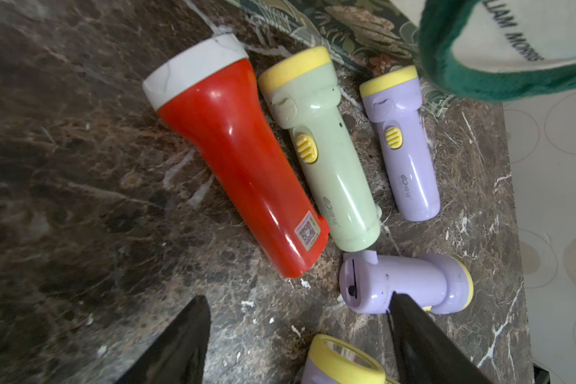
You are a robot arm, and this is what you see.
Q: State whether the red flashlight appears to the right or left of the fingertips in the image.
A: Left
Q: so is the flashlights more than 0.19 m from the fingertips in a straight line or what?
A: No
Q: Does pushing the gripper 0.02 m ahead make its fingertips overshoot the red flashlight?
A: No
Q: Approaching the red flashlight: gripper up or down in frame?
A: Up
